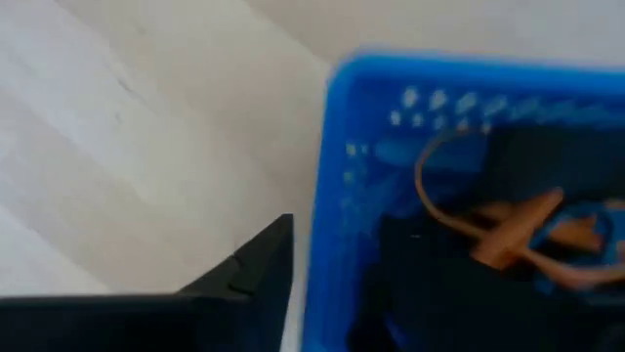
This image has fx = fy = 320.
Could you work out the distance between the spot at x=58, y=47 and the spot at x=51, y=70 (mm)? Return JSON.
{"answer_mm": 11}

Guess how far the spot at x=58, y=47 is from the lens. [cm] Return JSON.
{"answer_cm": 14.0}

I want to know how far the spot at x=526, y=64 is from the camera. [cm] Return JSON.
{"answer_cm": 11.2}

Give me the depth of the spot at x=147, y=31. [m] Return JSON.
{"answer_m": 0.134}

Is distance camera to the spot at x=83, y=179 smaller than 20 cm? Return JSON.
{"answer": true}

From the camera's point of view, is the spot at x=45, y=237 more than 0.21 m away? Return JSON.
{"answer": false}

